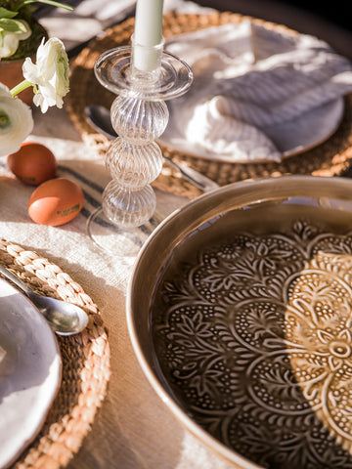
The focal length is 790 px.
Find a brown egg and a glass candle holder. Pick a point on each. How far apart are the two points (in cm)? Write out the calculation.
Brown egg: pixel (56, 202), depth: about 79.3 cm
Glass candle holder: pixel (136, 126), depth: about 73.0 cm
Difference in the image plane: about 10.8 cm
Depth difference = 79.3 - 73.0 = 6.3 cm
Distance = sqrt(difference in the image plane^2 + depth difference^2) = sqrt(10.8^2 + 6.3^2) = 12.5 cm
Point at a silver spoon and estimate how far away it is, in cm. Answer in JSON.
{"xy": [109, 131], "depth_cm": 88.3}
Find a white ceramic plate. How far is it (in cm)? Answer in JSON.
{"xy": [279, 133], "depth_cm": 92.7}
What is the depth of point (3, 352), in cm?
66.0
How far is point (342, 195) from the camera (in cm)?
82.2
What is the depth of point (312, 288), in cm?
76.1
